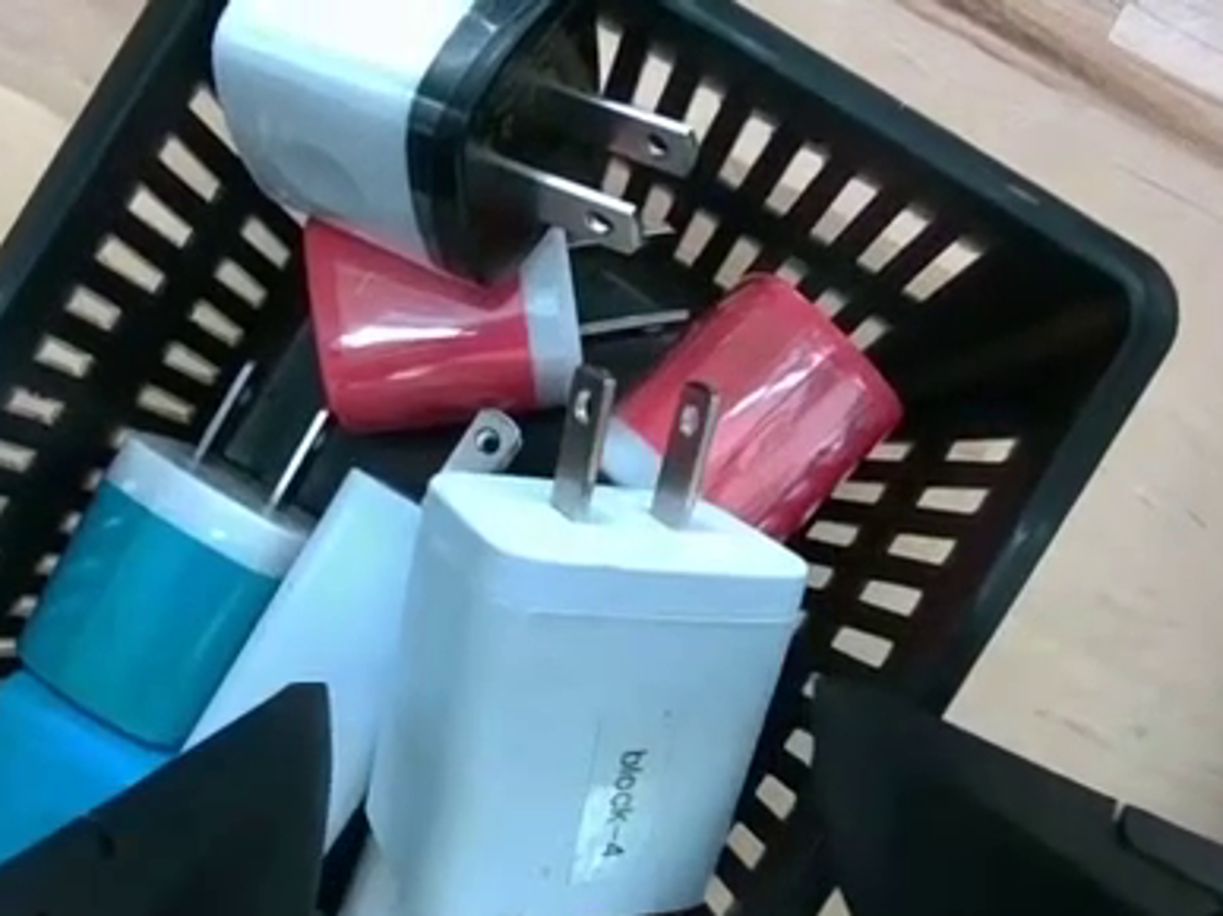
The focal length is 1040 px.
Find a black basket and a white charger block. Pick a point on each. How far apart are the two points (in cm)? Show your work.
Black basket: pixel (1003, 304), depth ≈ 12.0 cm
White charger block: pixel (598, 626), depth ≈ 10.4 cm
Gap across the image ≈ 6.1 cm
Depth gap = 12.0 − 10.4 = 1.6 cm
Straight-line distance = √(gap across the image² + depth gap²) = √(6.1² + 1.6²) = 6.3 cm
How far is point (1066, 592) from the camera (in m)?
0.163
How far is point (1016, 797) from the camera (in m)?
0.076
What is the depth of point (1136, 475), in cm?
16.2
